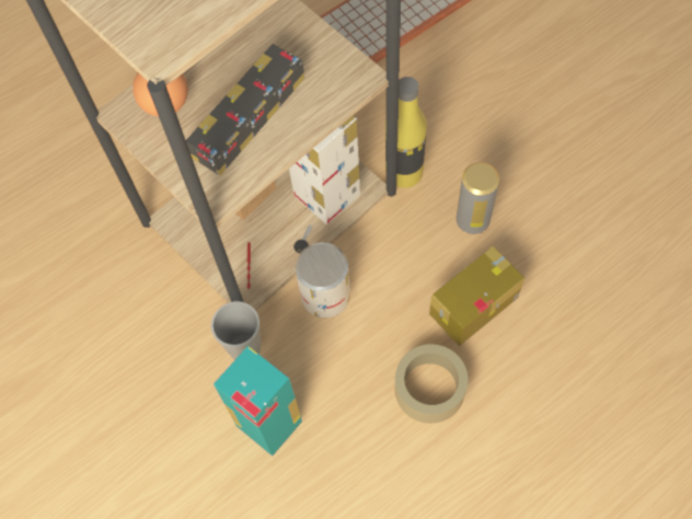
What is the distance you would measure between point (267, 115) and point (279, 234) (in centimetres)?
30.3

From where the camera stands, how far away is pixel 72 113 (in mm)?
1572

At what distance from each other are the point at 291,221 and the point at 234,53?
31.1 centimetres

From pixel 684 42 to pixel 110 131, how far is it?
0.97 m

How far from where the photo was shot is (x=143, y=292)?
1.43 m

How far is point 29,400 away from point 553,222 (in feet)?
2.70

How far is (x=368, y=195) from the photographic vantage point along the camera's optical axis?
4.840 feet

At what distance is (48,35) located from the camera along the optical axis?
1.05m

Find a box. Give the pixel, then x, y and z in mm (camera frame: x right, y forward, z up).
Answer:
[260,400], at (-104, 1142, -170)

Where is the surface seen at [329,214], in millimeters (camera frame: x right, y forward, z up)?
(-26, 1432, 69)

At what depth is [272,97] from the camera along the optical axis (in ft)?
3.83

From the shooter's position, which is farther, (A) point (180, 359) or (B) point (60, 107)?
(B) point (60, 107)

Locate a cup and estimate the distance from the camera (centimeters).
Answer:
(237, 327), 137.2 centimeters

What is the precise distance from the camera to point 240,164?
1.17m

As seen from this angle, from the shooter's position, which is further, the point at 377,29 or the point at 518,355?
the point at 377,29

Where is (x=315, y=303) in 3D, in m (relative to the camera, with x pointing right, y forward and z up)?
(-0.043, 1.353, -0.063)

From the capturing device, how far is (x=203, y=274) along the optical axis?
142.9 cm

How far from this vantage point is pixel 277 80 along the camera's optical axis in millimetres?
1173

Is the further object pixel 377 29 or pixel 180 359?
pixel 377 29
